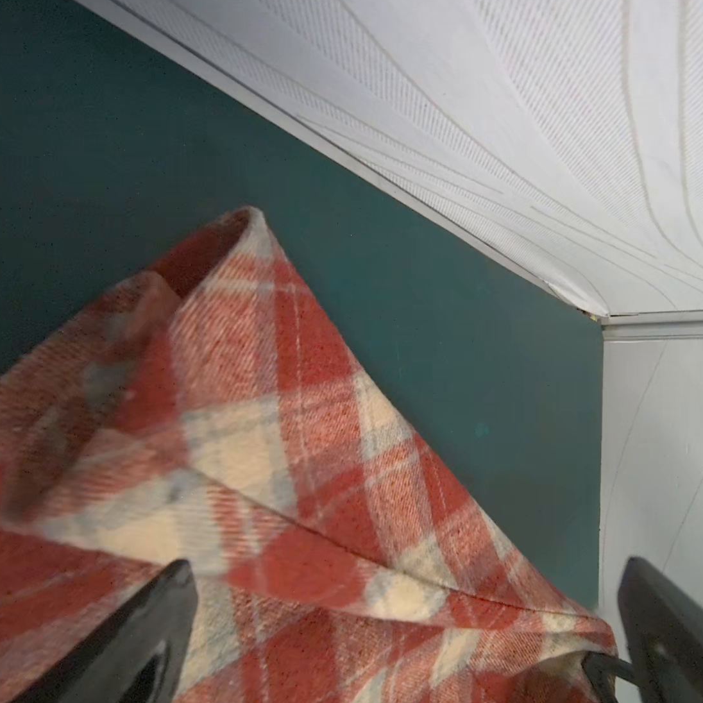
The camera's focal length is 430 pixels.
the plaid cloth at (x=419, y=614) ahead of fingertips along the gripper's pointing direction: 0.08 meters.
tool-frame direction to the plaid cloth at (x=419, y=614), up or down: Down.
